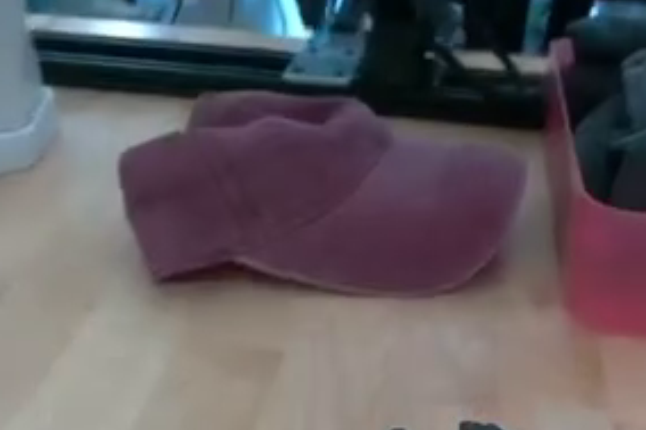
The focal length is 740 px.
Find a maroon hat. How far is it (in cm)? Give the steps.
Location: (315, 194)
Opposite edges: (122, 180), (515, 207)
Apparent size = √((515 - 122)² + (207 - 180)²) = 394 px
Real size ≈ 19.3 cm
Distance from the camera = focal length × real size / apparent size = 740 × 19.3 / 394 = 36.2 cm
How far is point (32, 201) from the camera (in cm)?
43.6
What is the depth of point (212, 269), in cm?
38.4
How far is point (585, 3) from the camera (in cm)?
87.4
